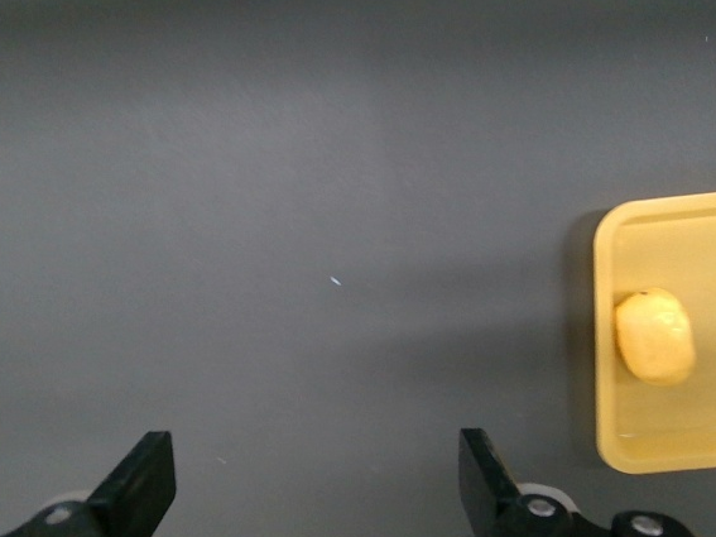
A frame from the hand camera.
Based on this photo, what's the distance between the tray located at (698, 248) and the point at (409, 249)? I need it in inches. Looks like 10.7 in.
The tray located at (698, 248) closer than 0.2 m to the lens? no
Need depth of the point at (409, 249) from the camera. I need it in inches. The camera is 18.4 in from the point at (409, 249).
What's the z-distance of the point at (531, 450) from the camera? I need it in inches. 19.6 in from the camera.
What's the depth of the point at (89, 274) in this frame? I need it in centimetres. Approximately 47.3 cm.
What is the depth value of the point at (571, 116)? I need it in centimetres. Close to 44.8 cm.
